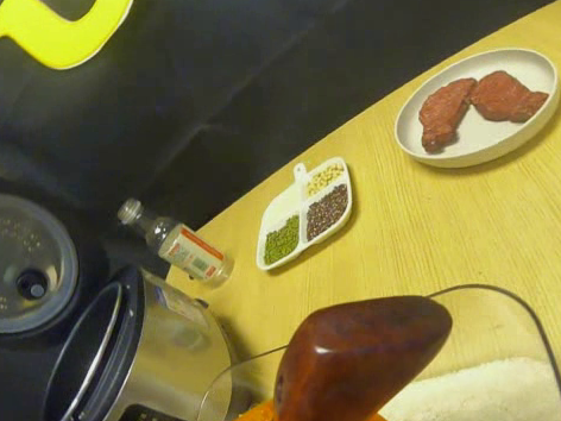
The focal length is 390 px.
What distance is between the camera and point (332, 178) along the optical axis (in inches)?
20.61

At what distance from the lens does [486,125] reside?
368mm

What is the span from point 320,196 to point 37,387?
35.74 inches

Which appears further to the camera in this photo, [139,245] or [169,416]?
[139,245]

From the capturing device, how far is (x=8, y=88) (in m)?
0.679

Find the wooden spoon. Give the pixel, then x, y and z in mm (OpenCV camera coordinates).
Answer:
(341, 370), at (12, 36, 70)

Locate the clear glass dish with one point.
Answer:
(558, 420)

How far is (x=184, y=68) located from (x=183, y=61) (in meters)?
0.016

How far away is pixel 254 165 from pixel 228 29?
1.072 ft

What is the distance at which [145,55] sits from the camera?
2.138 ft

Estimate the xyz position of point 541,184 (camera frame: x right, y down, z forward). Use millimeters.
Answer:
(223, -29, 275)

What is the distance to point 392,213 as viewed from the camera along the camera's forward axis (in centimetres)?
40.4

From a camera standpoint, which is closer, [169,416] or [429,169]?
[169,416]

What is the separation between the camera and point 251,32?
0.618 m

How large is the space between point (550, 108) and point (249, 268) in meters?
0.456

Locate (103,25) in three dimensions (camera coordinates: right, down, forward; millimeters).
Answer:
(-343, -404, 597)

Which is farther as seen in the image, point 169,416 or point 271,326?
point 271,326

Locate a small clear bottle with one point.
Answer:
(175, 244)

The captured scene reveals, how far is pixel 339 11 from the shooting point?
0.577 m

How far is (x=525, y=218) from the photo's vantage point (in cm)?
26.8
